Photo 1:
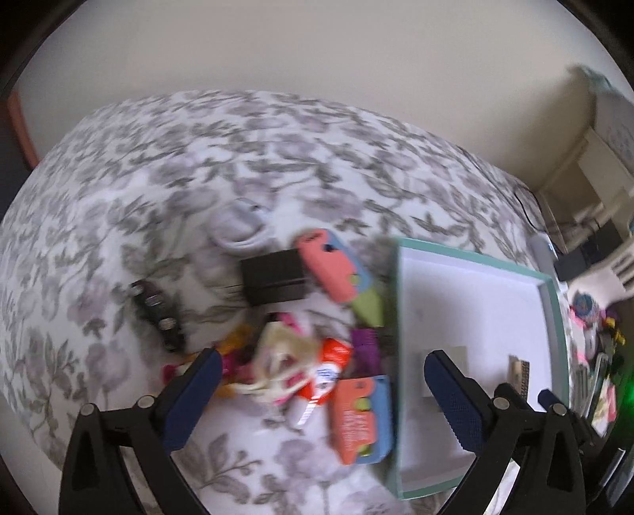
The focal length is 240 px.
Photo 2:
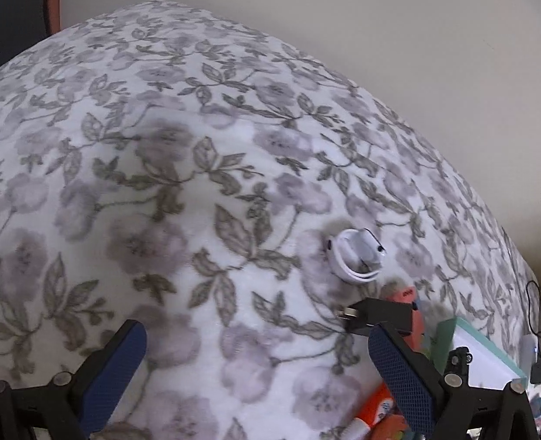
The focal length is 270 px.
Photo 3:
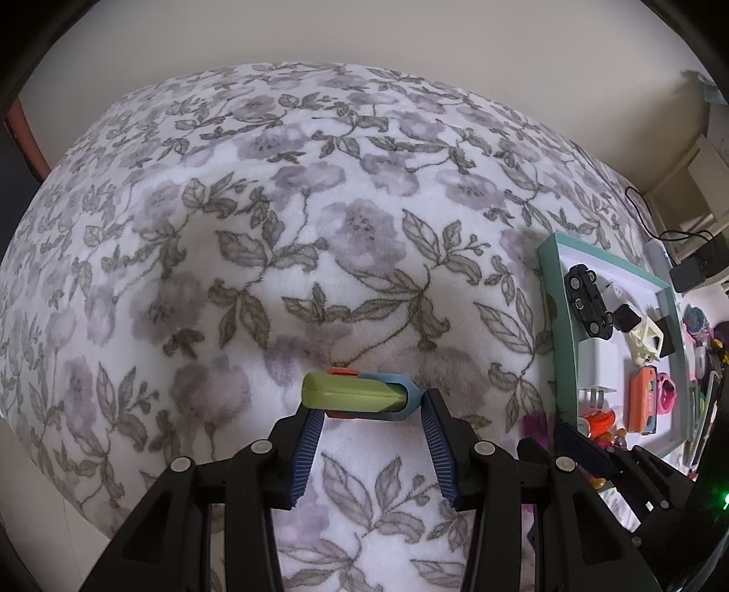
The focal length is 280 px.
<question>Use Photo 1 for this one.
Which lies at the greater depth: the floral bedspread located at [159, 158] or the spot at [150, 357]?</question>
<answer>the floral bedspread located at [159, 158]</answer>
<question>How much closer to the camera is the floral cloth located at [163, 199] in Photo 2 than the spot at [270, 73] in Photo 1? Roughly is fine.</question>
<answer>4 inches</answer>
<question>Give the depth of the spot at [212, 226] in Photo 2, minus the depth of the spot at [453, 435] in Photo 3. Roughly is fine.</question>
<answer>6 inches</answer>
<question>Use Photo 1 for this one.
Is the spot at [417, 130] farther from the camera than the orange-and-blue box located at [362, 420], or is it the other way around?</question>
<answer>the spot at [417, 130]</answer>
